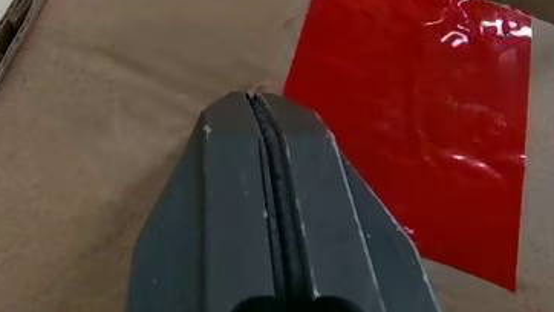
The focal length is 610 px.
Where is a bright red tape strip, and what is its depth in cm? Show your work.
Location: (412, 65)
Edges: (290, 68), (524, 152)
Span in the image = √((524 - 290)² + (152 - 68)²) = 249 px
True span ≈ 4.3 cm
Depth = focal length · true span / span in the image = 610 · 4.3 / 249 = 10.5 cm
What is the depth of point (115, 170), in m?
0.094
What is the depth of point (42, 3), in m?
0.104
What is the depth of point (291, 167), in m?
0.067
